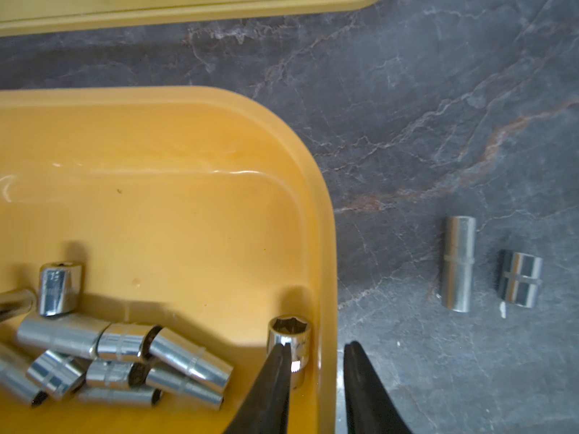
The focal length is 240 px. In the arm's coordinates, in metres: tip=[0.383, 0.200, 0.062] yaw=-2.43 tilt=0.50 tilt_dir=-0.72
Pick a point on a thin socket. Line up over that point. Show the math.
Thin socket: at (460, 240)
Where the gripper would land: (318, 354)
Offset right in the image ≈ 0.073 m
Offset up in the image ≈ 0.042 m
Image right, in the arm's axes = (cos(yaw), sin(yaw)) = (cos(-2.43), sin(-2.43)) = (-0.757, -0.653)
Image up, in the arm's axes = (-sin(yaw), cos(yaw)) = (0.653, -0.757)
Move = offset right × image right + offset up × image up = 0.073 × (-0.757, -0.653) + 0.042 × (0.653, -0.757) = (-0.028, -0.079) m
Goal = tip + move = (0.383, 0.200) + (-0.028, -0.079) = (0.355, 0.121) m
Distance to move = √((-0.028)² + (-0.079)²) = 0.084 m
Lined up before moving (within 0.02 m)? 0.084 ≥ 0.02, so no
